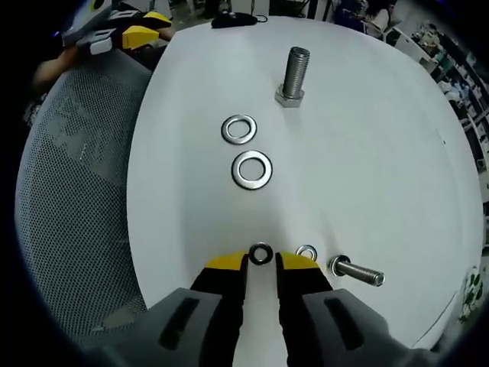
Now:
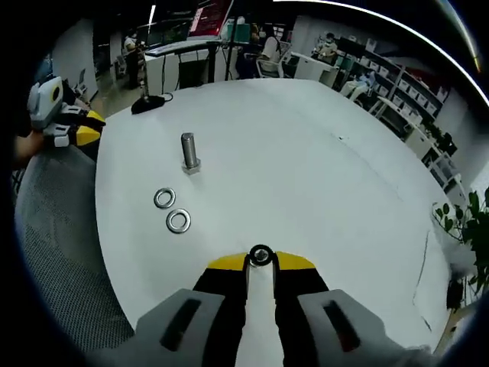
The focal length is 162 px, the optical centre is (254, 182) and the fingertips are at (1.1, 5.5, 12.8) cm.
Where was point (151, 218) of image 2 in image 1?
[211, 152]
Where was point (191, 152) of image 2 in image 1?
[297, 76]
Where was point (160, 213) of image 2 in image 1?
[226, 150]
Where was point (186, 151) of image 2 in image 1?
[291, 73]
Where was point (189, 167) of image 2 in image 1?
[286, 97]
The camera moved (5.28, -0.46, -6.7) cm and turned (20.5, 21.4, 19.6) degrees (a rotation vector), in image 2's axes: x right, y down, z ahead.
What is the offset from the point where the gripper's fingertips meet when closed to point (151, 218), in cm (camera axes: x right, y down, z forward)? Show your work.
In image 1: (211, 152)
Lens distortion: too large to triangulate
Depth ≈ 19.1 cm
Right of the camera ≈ -14.5 cm
Down from the camera ≈ 5.0 cm
Offset = (right, down, depth) - fingertips = (-14.5, 5.0, 19.1) - (1.1, 5.5, 12.8) = (-15.6, -0.5, 6.3) cm
Between the fingers? no
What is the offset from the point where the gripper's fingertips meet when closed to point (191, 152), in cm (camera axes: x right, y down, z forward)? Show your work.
In image 1: (297, 76)
Lens distortion: too large to triangulate
Depth ≈ 22.4 cm
Right of the camera ≈ -9.3 cm
Down from the camera ≈ -4.5 cm
Offset = (right, down, depth) - fingertips = (-9.3, -4.5, 22.4) - (1.1, 5.5, 12.8) = (-10.4, -10.0, 9.6) cm
Between the fingers? no
